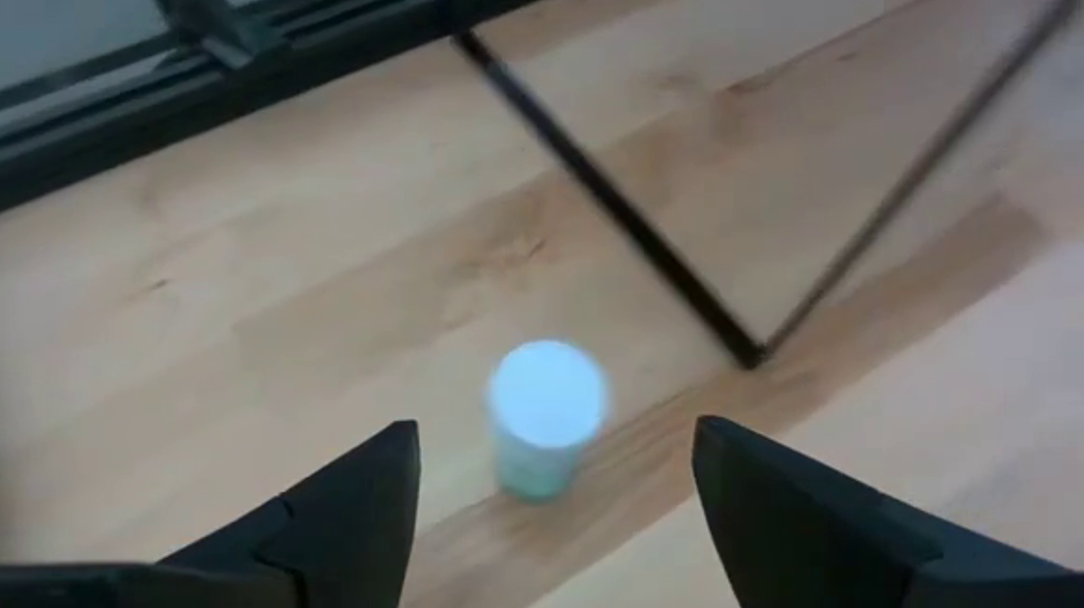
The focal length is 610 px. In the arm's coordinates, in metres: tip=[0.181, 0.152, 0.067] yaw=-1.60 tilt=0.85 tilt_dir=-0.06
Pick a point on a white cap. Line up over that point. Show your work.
White cap: pixel (545, 390)
Where the gripper would land: (525, 541)
Gap right in the picture ≈ 0.001 m
Gap up in the picture ≈ 0.023 m
Picture right, in the arm's axes = (cos(yaw), sin(yaw)) = (cos(-1.60), sin(-1.60)) = (-0.029, -1.000)
Picture up, in the arm's axes = (-sin(yaw), cos(yaw)) = (1.000, -0.029)
Move = gap right × picture right + gap up × picture up = 0.001 × (-0.029, -1.000) + 0.023 × (1.000, -0.029) = (0.023, -0.002) m
New position = tip + move = (0.181, 0.152) + (0.023, -0.002) = (0.204, 0.150) m
Distance to move = √(0.023² + (-0.002)²) = 0.023 m
Lined up to begin with (within 0.02 m)? 0.023 ≥ 0.02, so no
